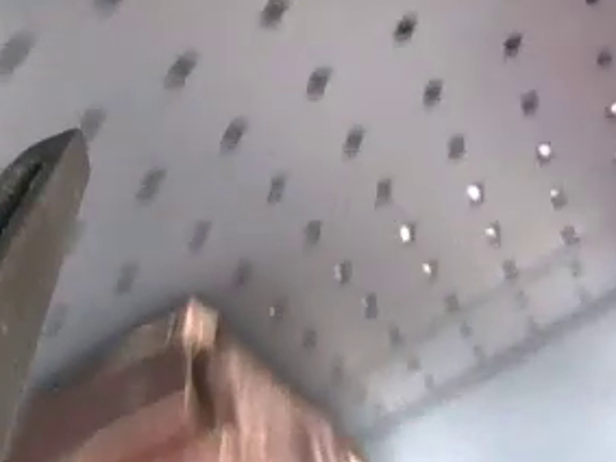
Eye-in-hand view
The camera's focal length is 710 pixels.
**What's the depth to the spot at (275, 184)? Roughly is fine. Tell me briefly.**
0.20 m from the camera.

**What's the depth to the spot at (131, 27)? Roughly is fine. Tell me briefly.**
0.15 m from the camera.

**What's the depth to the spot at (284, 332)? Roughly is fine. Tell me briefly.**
0.25 m from the camera.

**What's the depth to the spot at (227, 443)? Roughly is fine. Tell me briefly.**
0.19 m from the camera.

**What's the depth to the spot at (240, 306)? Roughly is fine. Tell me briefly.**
0.23 m from the camera.

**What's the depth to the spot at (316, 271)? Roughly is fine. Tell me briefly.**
0.23 m from the camera.

